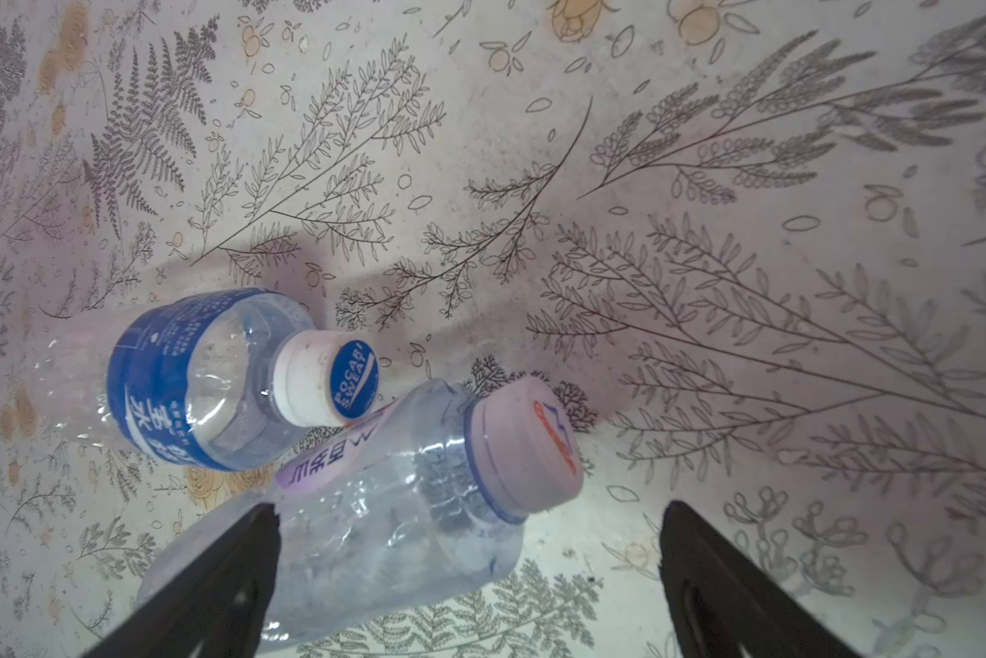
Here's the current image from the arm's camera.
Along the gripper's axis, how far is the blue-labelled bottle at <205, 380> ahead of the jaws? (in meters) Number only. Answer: 0.045
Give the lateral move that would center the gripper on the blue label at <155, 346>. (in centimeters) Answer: left 10.8
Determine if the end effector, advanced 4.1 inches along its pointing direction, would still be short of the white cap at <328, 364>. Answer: no
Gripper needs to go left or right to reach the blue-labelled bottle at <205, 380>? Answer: left
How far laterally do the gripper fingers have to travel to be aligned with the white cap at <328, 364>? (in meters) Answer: left 0.046
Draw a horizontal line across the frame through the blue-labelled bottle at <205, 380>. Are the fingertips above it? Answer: no
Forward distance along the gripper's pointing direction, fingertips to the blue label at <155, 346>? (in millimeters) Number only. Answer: 55
